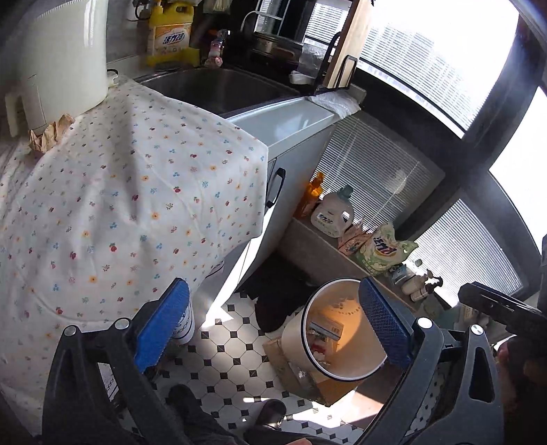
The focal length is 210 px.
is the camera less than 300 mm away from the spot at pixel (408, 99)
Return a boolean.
False
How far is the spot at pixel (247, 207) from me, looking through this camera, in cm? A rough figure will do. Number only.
33
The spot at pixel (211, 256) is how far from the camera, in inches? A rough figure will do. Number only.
12
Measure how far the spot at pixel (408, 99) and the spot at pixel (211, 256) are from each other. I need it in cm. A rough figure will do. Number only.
74
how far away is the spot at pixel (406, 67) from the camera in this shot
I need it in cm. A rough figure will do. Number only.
47
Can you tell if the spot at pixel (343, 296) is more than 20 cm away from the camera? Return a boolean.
True
